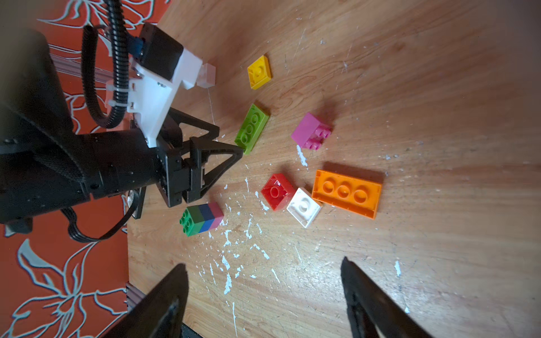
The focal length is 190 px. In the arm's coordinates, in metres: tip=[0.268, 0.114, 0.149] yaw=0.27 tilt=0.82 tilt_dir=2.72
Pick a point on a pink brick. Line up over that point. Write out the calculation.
Pink brick: at (312, 131)
Where the gripper would land: (348, 219)
Gap right in the image ≈ -0.025 m
Gap up in the image ≈ 0.085 m
Image right, in the arm's axes = (cos(yaw), sin(yaw)) = (cos(0.27), sin(0.27)) = (0.964, 0.267)
Image up, in the arm's axes = (-sin(yaw), cos(yaw)) = (-0.267, 0.964)
Move = gap right * image right + gap up * image up = -0.025 * (0.964, 0.267) + 0.085 * (-0.267, 0.964) = (-0.047, 0.075) m
Goal = tip + move = (0.268, 0.114) + (-0.047, 0.075) = (0.221, 0.189) m
Length of the move = sqrt((-0.047)^2 + 0.075^2) = 0.089 m
Lined up before the move (within 0.02 m)? 0.089 >= 0.02, so no
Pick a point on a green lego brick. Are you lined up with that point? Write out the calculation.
Green lego brick: at (256, 119)
Where the gripper would land: (348, 219)
Gap right in the image ≈ -0.123 m
Gap up in the image ≈ 0.117 m
Image right, in the arm's axes = (cos(yaw), sin(yaw)) = (cos(0.27), sin(0.27)) = (0.964, 0.267)
Image up, in the arm's axes = (-sin(yaw), cos(yaw)) = (-0.267, 0.964)
Move = gap right * image right + gap up * image up = -0.123 * (0.964, 0.267) + 0.117 * (-0.267, 0.964) = (-0.150, 0.080) m
Goal = tip + move = (0.268, 0.114) + (-0.150, 0.080) = (0.118, 0.194) m
Length of the move = sqrt((-0.150)^2 + 0.080^2) = 0.170 m
Lined up (within 0.02 m)? 0.170 >= 0.02, so no
